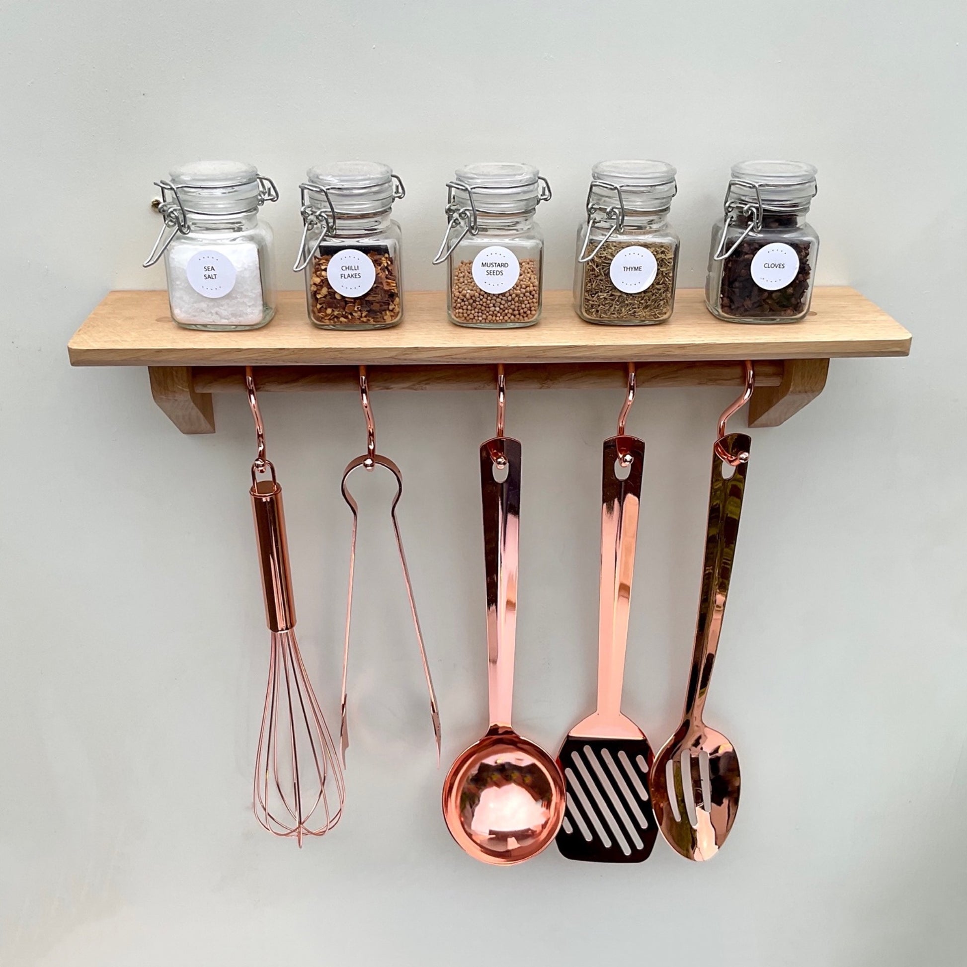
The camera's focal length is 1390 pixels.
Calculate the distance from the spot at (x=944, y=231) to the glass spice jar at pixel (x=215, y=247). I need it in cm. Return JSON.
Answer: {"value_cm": 40.8}
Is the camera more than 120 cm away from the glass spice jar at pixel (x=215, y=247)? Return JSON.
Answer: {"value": false}
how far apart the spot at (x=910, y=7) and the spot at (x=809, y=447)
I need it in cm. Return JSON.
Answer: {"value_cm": 25.4}
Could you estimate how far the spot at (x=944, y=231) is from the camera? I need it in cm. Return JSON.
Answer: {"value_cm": 79.2}
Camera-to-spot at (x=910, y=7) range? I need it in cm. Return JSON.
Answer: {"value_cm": 75.2}
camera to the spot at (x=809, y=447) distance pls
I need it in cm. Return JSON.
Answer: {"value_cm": 84.0}
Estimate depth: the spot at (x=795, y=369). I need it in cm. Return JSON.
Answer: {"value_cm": 76.7}
